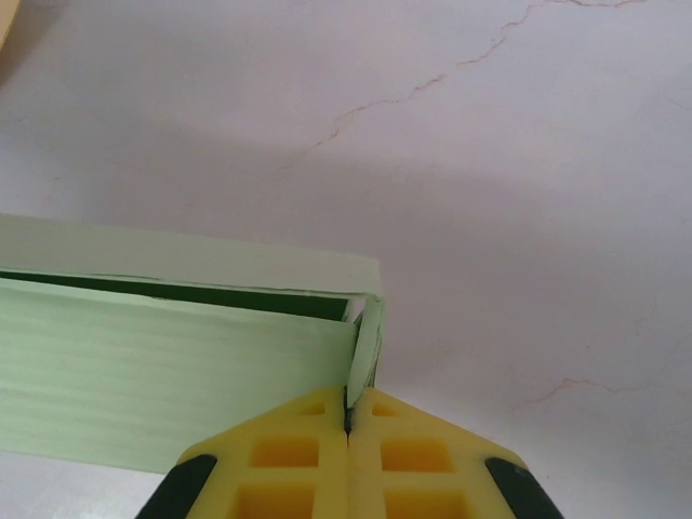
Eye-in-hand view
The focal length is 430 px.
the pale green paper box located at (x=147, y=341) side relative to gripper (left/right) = left
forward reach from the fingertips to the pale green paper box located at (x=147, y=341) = 0.011 meters
